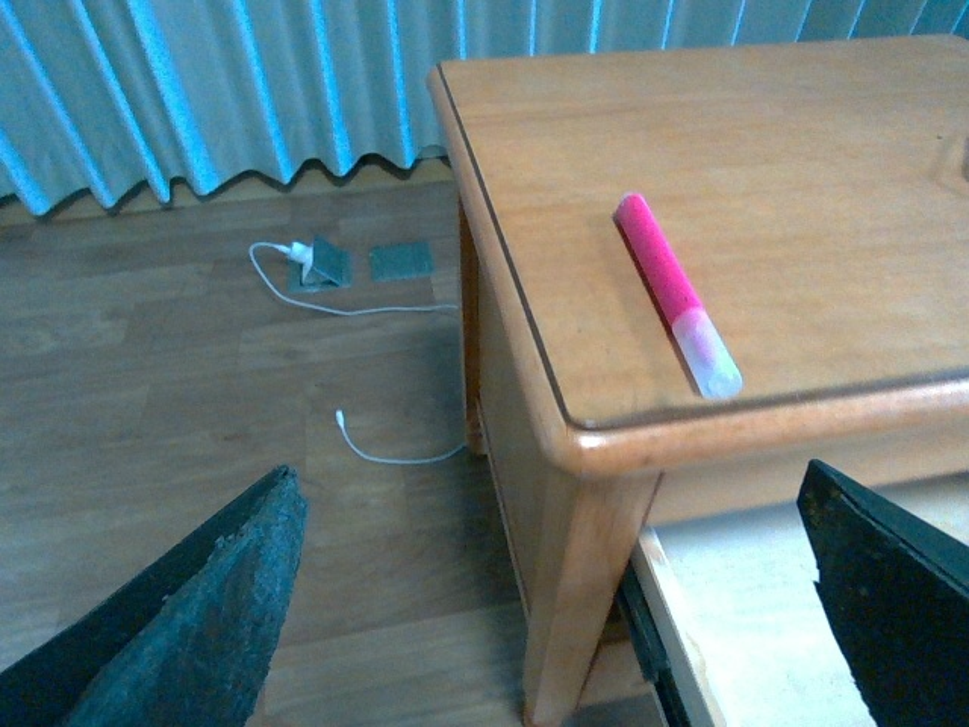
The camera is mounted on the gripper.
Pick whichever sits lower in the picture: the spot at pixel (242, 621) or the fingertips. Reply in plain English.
The spot at pixel (242, 621) is lower in the picture.
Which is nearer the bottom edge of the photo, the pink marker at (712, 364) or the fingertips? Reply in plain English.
The fingertips are closer to the bottom edge than the pink marker at (712, 364).
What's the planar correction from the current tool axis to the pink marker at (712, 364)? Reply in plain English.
The alignment correction needed for the pink marker at (712, 364) in the gripper frame is 8.1 cm to the right and 4.6 cm down.
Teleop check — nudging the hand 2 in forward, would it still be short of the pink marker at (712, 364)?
yes
